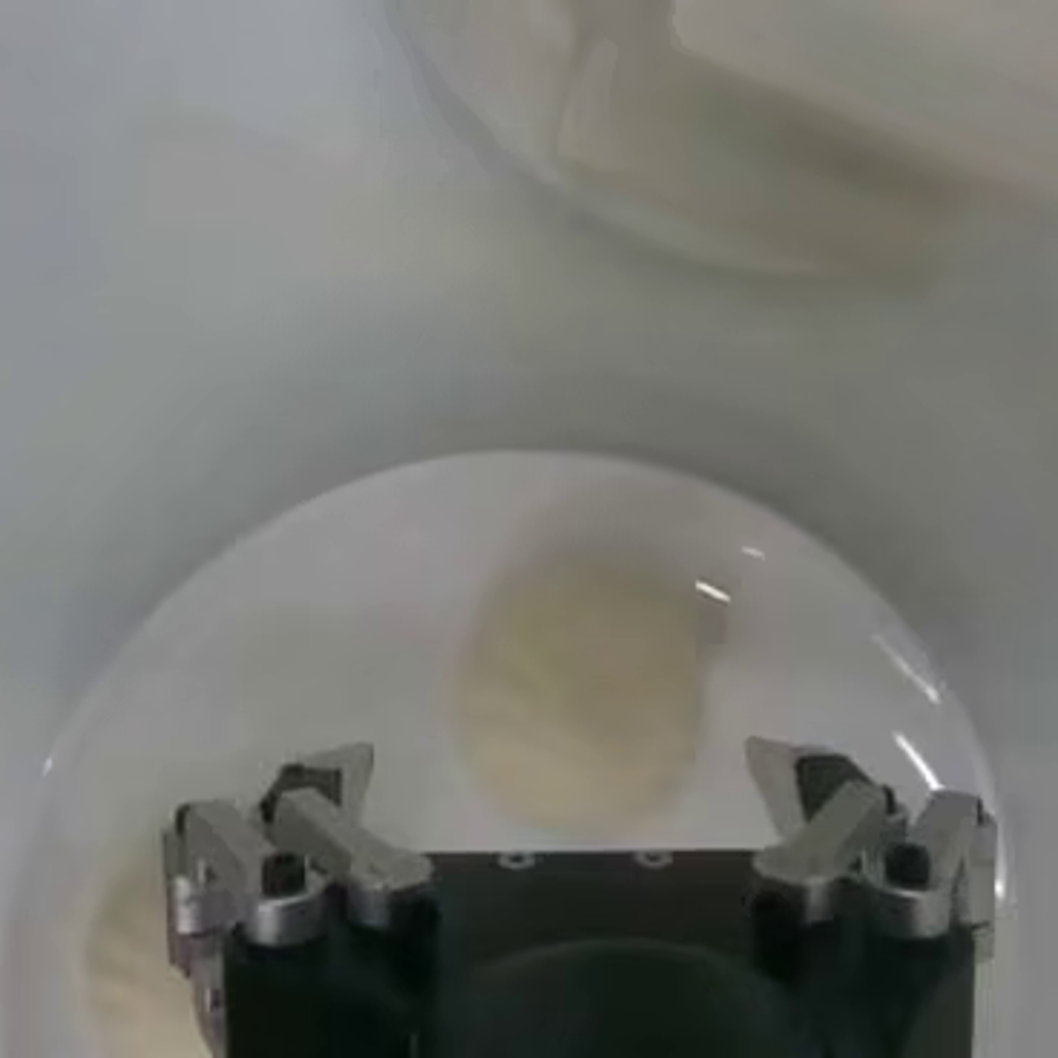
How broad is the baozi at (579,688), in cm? Measured across, the baozi at (579,688) comes to 7.9 cm.
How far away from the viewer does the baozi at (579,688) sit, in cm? The baozi at (579,688) sits 30.1 cm from the camera.
